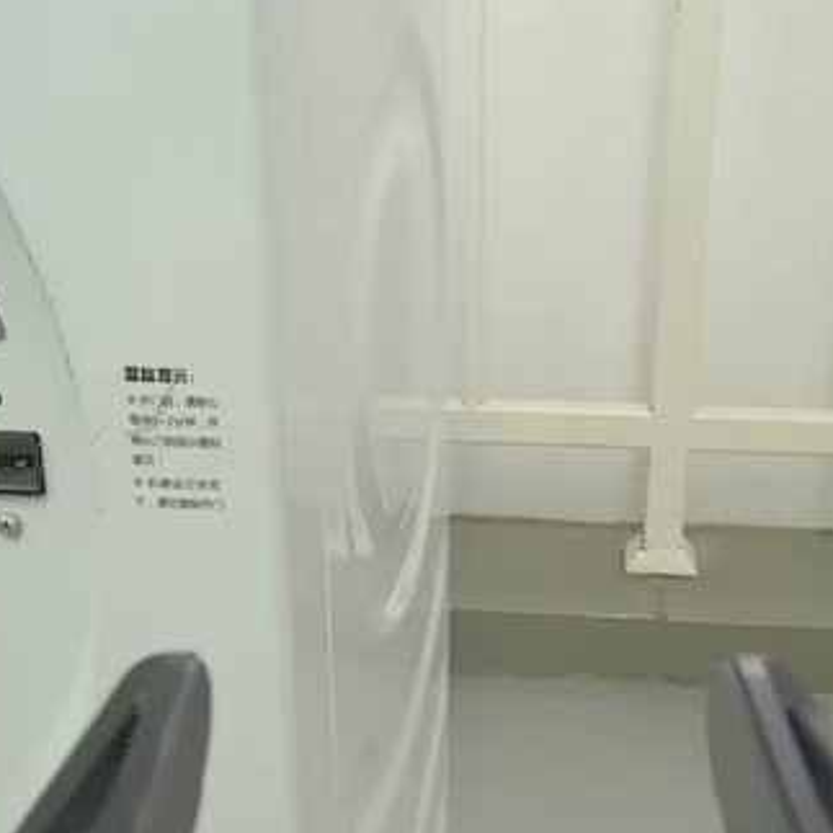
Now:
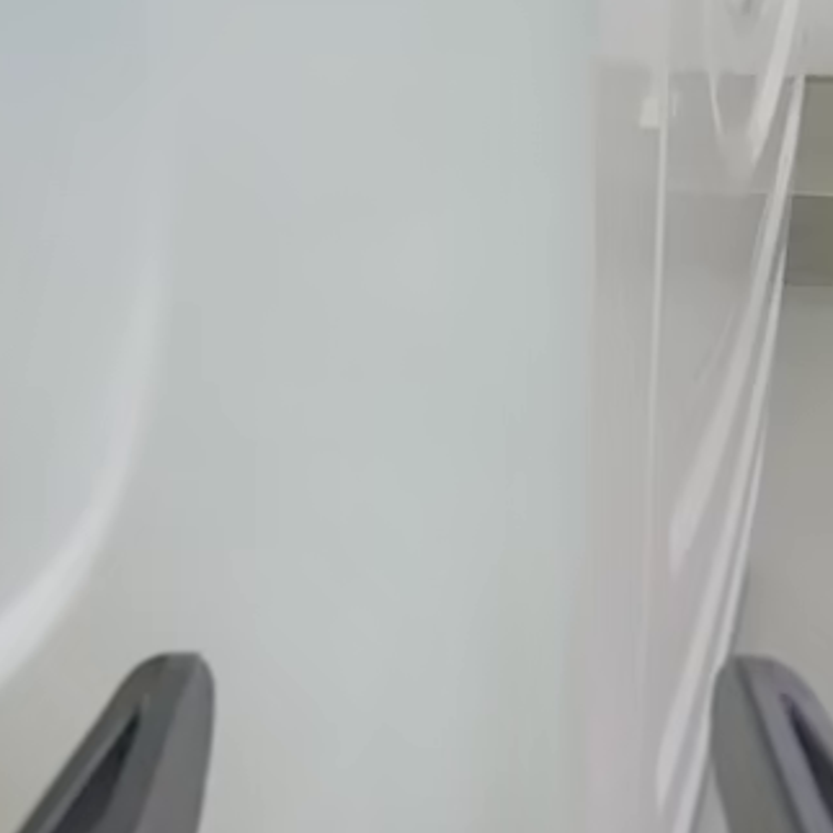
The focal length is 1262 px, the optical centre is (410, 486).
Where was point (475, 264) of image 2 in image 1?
[234, 681]
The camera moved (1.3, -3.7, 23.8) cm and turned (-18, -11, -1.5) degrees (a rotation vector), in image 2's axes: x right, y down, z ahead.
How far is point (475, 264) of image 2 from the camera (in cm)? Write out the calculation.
Same point in image 1: (234, 681)
Lens distortion: small
Without the rotation = (234, 681) rotated by (18, 11, 1.5) degrees = (480, 279)
Shift in y = 279 - 264 = 15 px
Pixels from centre = 279 - 486 = -207 px
Depth = (focal length * move down - pixels from centre * move ahead) / shift = (1262 * (-3.7) - (-207) * 23.8) / 15 = (-4669.4 - (-4926.6)) / 15 = 257.2 / 15 = 17.1 cm
